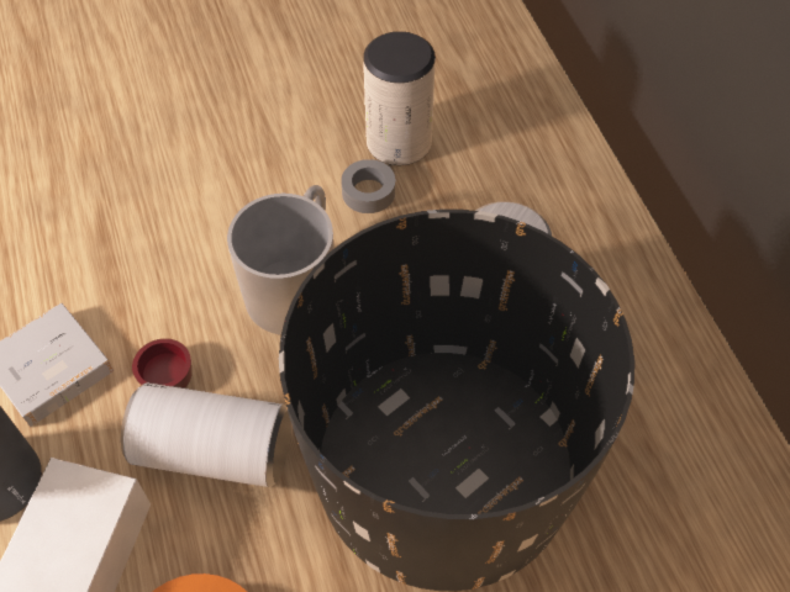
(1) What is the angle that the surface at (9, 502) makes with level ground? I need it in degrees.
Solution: 90
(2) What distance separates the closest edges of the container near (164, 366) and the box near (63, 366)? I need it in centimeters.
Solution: 2.1
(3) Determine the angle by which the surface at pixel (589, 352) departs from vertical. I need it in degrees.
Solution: 4
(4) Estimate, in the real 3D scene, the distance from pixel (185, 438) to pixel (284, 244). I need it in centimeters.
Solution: 21.9
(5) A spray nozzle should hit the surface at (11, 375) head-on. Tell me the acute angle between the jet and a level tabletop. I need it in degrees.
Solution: 90
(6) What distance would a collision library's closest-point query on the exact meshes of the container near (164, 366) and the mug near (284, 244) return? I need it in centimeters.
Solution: 6.4
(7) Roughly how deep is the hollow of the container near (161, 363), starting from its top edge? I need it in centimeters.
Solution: 1.5
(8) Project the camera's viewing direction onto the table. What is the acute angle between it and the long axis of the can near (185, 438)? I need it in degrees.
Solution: 80
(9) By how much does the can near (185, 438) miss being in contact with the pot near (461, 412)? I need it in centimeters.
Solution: 1.9
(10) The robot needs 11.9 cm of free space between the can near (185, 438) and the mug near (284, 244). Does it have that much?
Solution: no
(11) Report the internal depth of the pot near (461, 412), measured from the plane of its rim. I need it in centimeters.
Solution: 18.4
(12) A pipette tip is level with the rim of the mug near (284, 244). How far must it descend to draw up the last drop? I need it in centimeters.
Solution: 9.1
